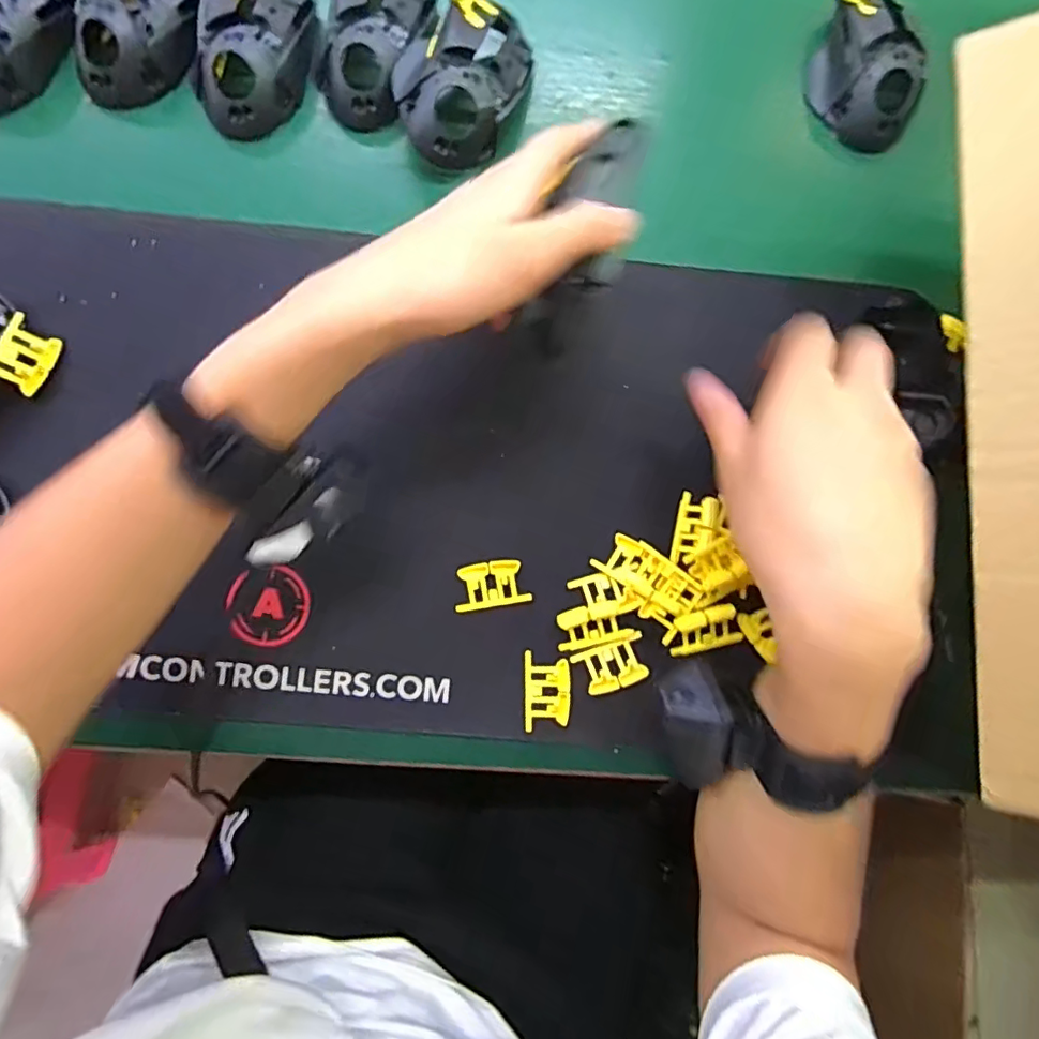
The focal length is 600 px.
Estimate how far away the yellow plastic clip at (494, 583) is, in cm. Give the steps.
Endpoints: (454, 609), (532, 595)
True span ≈ 4.7 cm
Span in pixels = √((532 - 454)² + (609 - 595)²) = 79 px
Depth = focal length × true span / span in pixels = 600 × 4.7 / 79 = 35.7 cm
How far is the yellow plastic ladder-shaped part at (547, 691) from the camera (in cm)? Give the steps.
Endpoints: (529, 649), (530, 733)
True span ≈ 4.9 cm
Span in pixels = √((530 - 529)² + (733 - 649)²) = 84 px
Depth = focal length × true span / span in pixels = 600 × 4.9 / 84 = 35.0 cm
